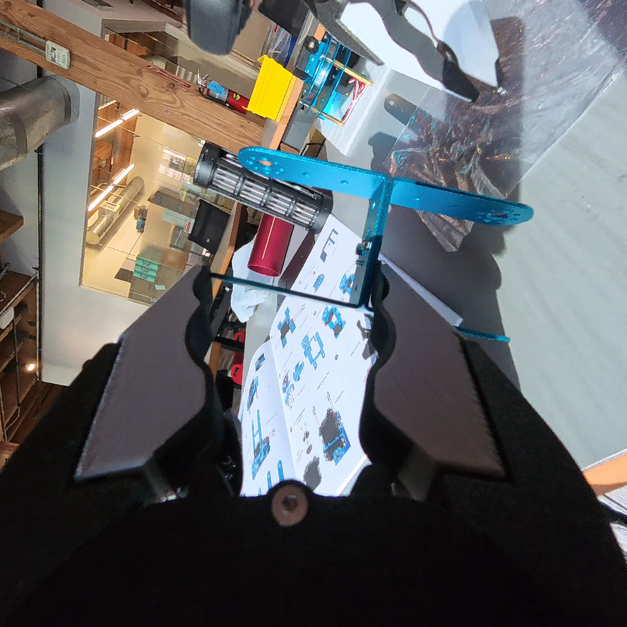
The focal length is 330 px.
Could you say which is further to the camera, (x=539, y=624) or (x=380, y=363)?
(x=380, y=363)

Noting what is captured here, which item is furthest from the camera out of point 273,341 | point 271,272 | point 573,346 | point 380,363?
point 271,272

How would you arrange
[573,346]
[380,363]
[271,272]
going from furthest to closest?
[271,272]
[573,346]
[380,363]

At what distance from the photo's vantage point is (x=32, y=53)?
192.0 centimetres

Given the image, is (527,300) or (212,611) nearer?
(212,611)

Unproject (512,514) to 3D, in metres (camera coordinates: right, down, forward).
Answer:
(0.033, 0.033, 0.058)

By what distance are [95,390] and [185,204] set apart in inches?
191.12

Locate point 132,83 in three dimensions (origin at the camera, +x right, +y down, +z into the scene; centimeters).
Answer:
(-126.9, -161.5, 211.1)

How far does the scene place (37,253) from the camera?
4.425 metres

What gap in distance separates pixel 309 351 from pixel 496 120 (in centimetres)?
25.5

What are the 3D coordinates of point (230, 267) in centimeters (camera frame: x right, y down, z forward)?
(-44.4, -25.1, 168.9)

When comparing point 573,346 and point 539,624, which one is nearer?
point 539,624

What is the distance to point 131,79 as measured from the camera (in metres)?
2.090

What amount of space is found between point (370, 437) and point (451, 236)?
7.05 inches

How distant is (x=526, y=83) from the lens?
0.196 metres

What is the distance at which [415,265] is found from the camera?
0.243 meters

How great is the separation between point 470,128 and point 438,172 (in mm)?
33

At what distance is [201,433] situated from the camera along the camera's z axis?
0.069 m

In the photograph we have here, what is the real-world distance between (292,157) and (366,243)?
0.048m

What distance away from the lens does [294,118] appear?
1.251 meters

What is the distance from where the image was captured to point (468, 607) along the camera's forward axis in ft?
0.149

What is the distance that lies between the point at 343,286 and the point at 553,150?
0.199 metres

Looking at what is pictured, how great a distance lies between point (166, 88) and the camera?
215.3 cm
